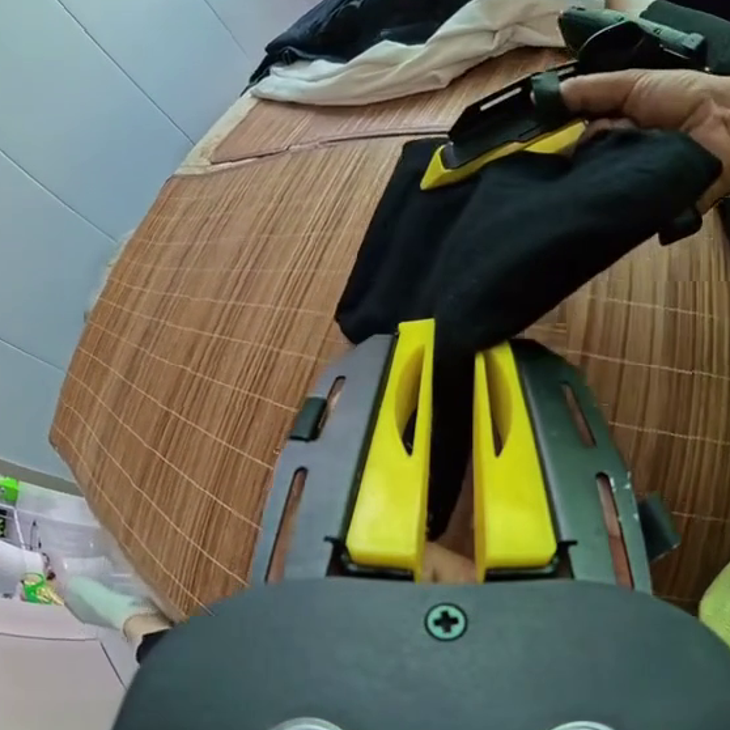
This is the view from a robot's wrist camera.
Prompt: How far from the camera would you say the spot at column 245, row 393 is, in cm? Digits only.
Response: 54.8

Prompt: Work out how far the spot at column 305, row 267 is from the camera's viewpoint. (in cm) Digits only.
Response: 57.7

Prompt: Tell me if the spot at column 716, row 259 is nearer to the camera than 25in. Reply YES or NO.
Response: YES

